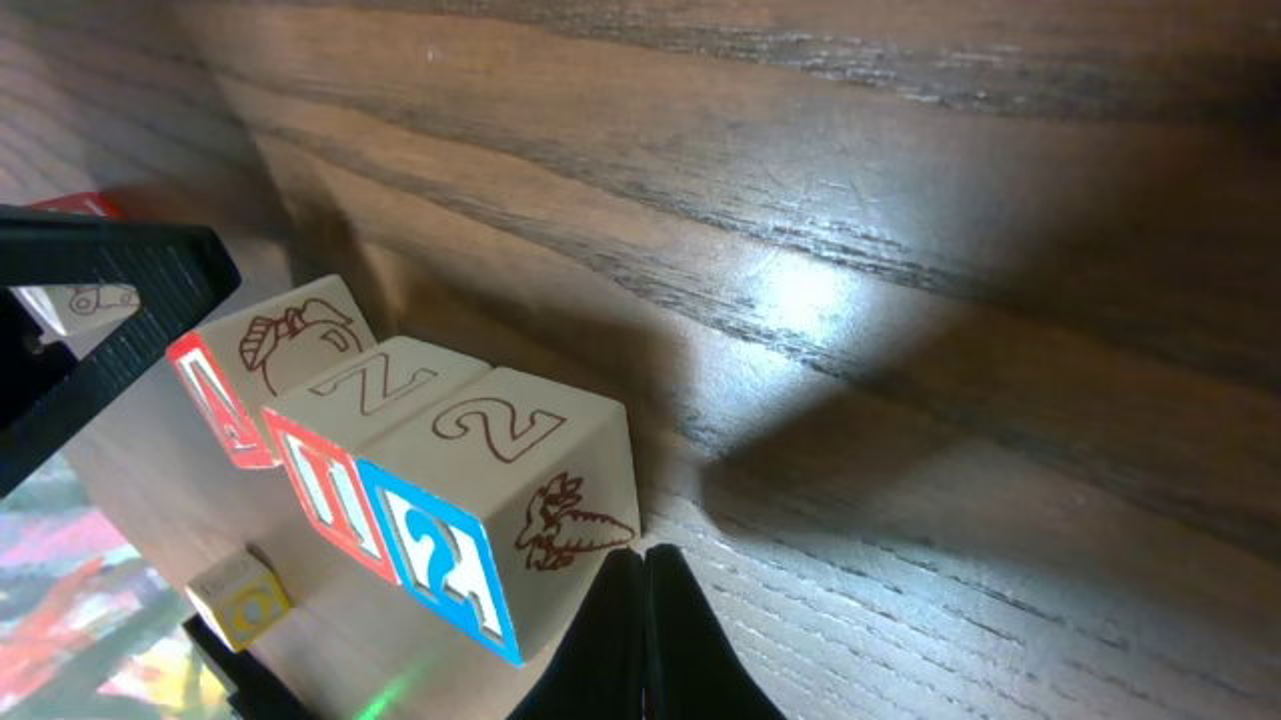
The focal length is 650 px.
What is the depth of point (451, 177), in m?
0.100
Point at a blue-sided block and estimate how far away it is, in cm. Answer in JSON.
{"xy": [437, 543], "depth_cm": 9.3}
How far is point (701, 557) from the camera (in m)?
0.105
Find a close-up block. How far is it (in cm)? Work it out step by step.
Location: (247, 357)
Endpoints: (204, 415), (362, 320)
Size in the image = √((362 - 204)² + (415 - 320)²) = 184 px
True size ≈ 3.7 cm
Depth = focal length × true size / size in the image = 650 × 3.7 / 184 = 13.1 cm
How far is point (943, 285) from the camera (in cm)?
6.3
